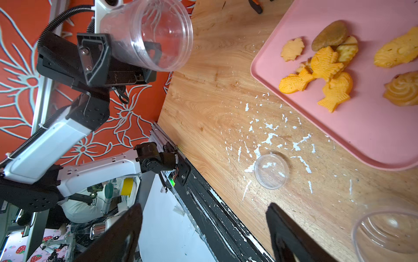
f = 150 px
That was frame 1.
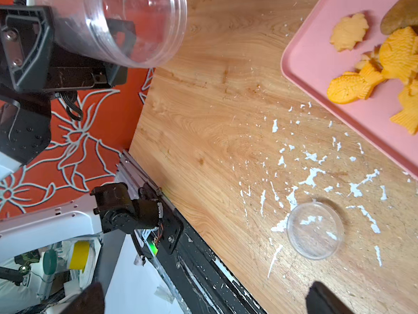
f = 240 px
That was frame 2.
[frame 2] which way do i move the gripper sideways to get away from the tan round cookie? left
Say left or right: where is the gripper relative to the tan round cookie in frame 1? left
